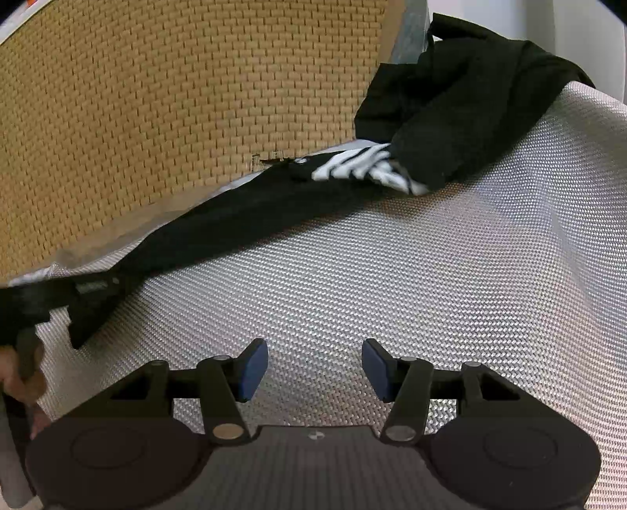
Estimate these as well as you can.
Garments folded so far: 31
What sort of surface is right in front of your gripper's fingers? It is a silvery-grey, textured woven-looking surface.
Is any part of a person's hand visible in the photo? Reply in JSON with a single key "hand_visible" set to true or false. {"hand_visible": true}
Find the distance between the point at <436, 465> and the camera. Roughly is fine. 4 centimetres
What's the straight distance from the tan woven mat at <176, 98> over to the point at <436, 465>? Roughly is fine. 37 centimetres
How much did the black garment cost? I can't tell the black garment's price from the photo.
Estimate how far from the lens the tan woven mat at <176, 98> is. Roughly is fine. 26 centimetres
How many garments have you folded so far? 31 garments
